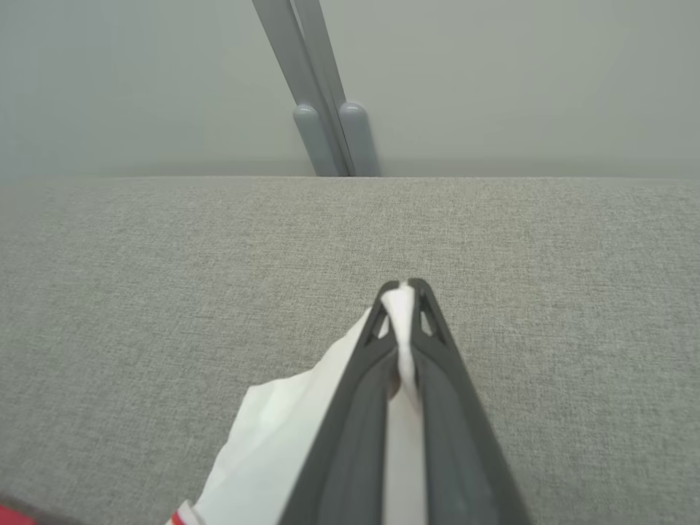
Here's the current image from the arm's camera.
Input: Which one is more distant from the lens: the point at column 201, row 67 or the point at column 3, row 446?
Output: The point at column 201, row 67.
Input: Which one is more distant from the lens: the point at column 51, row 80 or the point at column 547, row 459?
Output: The point at column 51, row 80.
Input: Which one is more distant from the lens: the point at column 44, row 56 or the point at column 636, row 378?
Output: The point at column 44, row 56.
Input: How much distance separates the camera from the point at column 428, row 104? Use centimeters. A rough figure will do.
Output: 47 centimetres.
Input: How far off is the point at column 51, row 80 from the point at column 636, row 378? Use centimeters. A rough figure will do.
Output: 81 centimetres.
